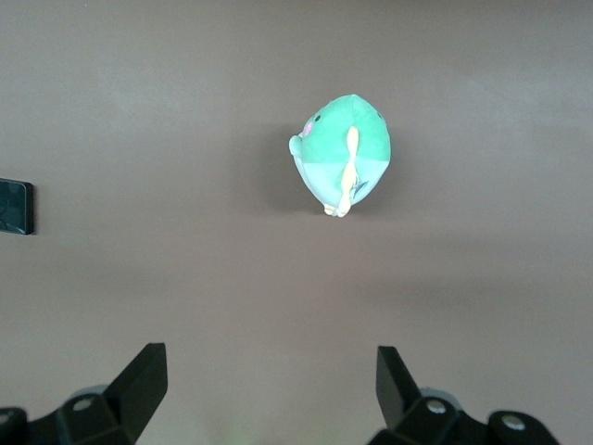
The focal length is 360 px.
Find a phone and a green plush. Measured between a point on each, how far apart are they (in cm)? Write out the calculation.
Phone: pixel (17, 215), depth ≈ 56.9 cm
Green plush: pixel (340, 150), depth ≈ 38.1 cm
Gap across the image ≈ 50.0 cm
Depth gap = 56.9 - 38.1 = 18.8 cm
Distance = sqrt(gap across the image^2 + depth gap^2) = sqrt(50.0^2 + 18.8^2) = 53.4 cm
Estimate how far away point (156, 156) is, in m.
0.56
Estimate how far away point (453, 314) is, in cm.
60.4
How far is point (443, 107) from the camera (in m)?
0.54
